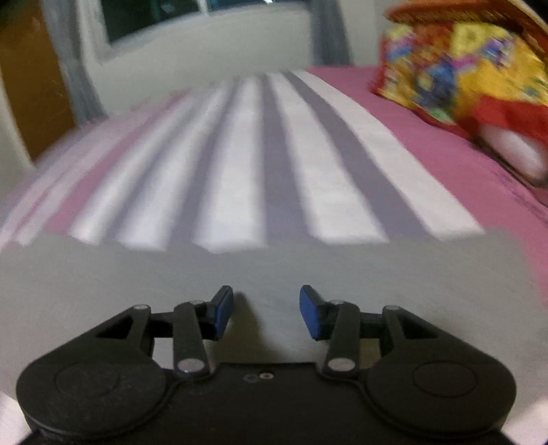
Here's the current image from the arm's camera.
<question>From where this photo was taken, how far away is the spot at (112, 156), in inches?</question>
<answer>Approximately 17.4 inches</answer>
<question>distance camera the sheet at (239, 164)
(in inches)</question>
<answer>Approximately 11.9 inches</answer>
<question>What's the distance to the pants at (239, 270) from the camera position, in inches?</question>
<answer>Approximately 7.1 inches</answer>
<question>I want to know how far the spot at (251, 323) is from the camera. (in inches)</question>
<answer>Approximately 5.4 inches</answer>
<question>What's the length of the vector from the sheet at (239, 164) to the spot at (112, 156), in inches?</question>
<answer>Approximately 13.1 inches</answer>
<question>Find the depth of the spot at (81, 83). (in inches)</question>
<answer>Approximately 48.9 inches</answer>
